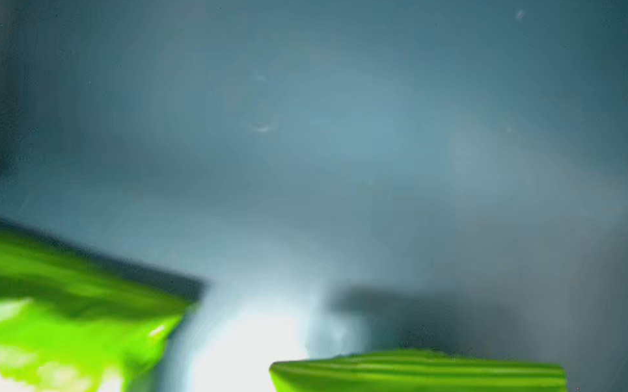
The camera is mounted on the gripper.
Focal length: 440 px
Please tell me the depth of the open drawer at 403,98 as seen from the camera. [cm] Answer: 10.2 cm
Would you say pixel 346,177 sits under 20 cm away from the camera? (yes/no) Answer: yes
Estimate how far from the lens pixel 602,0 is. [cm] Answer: 9.7 cm
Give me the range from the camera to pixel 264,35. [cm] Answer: 10.6 cm
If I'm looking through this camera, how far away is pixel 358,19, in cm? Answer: 10.3 cm
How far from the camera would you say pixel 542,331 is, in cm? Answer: 10.3 cm
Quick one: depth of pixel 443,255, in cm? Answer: 10.4 cm
